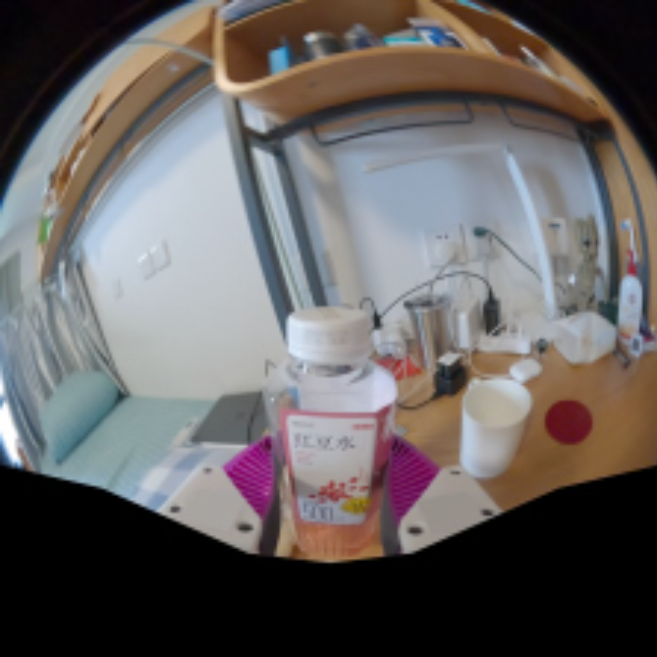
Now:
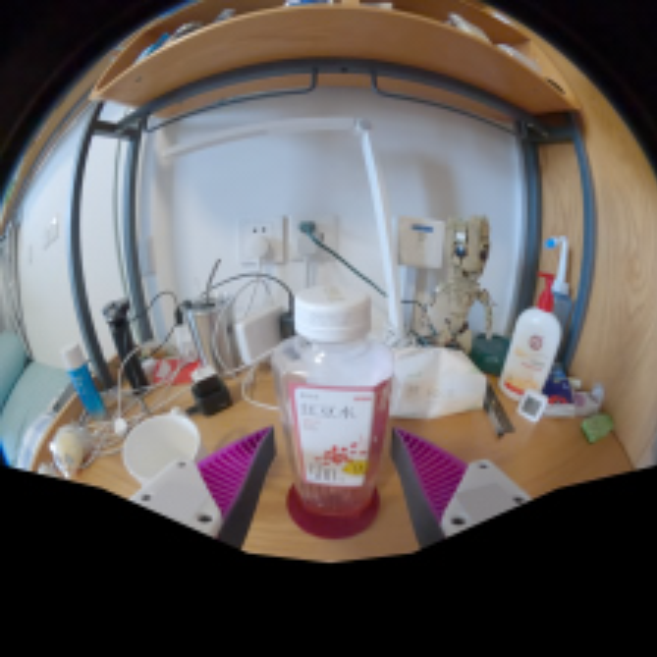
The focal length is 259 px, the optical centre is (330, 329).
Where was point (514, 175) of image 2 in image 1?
[587, 172]
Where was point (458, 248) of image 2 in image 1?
[584, 240]
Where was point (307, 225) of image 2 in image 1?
[480, 230]
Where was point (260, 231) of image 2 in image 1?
[444, 237]
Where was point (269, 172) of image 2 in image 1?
[438, 186]
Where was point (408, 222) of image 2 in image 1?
[546, 222]
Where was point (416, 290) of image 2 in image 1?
[556, 274]
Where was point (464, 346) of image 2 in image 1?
[594, 310]
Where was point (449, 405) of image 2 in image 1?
[599, 350]
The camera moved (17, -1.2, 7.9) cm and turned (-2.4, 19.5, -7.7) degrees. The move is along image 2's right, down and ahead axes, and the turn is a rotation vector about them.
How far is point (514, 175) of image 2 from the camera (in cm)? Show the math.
Match in image 1: (587, 172)
Lens distortion: too large to triangulate
Depth by eye ≈ 29.6 cm
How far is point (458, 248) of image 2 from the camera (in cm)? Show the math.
Match in image 1: (584, 240)
Lens distortion: too large to triangulate
Depth by eye ≈ 24.5 cm
